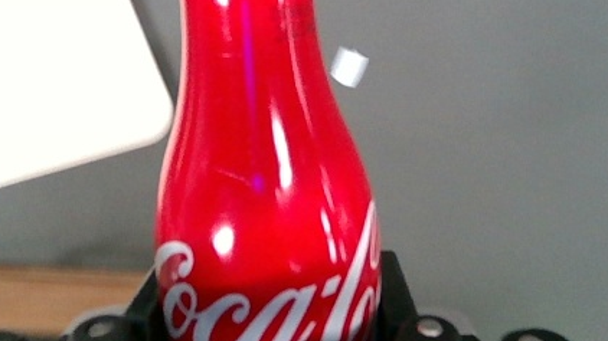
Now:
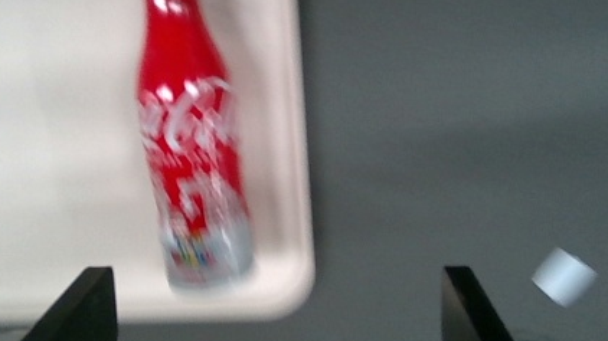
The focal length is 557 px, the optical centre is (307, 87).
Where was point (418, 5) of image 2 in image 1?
out of view
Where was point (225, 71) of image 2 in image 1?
out of view
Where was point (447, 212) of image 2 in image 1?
hidden
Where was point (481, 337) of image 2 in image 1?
on the gripper
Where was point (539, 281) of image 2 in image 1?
[333, 74]
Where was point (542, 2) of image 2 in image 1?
out of view
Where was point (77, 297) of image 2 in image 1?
on the gripper
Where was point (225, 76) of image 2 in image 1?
out of view
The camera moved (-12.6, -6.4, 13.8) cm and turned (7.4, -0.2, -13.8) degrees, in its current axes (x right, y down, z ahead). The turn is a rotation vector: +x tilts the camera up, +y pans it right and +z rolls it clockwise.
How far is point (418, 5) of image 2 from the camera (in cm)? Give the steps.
Same point in image 1: out of view, so can't triangulate
Depth by eye ≈ 31.4 cm
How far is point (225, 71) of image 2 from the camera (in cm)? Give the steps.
Same point in image 1: out of view, so can't triangulate
Depth by eye ≈ 31.4 cm
